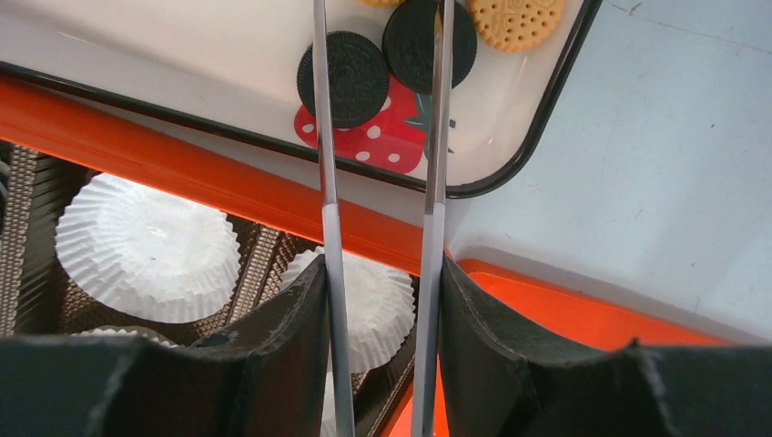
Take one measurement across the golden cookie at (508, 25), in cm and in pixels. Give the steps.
Actual size ≈ 4.1 cm
Edge pixels: (475, 25), (556, 25)
Size in the image = 556 − 475 = 81 px
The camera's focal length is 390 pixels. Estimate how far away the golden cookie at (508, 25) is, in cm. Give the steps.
Depth = focal length × actual size / size in the image = 390 × 4.1 / 81 = 19.7 cm
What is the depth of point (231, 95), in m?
0.20
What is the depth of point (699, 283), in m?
0.29
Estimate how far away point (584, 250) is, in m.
0.27
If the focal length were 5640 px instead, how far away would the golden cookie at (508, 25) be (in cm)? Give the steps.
Depth = focal length × actual size / size in the image = 5640 × 4.1 / 81 = 285.5 cm
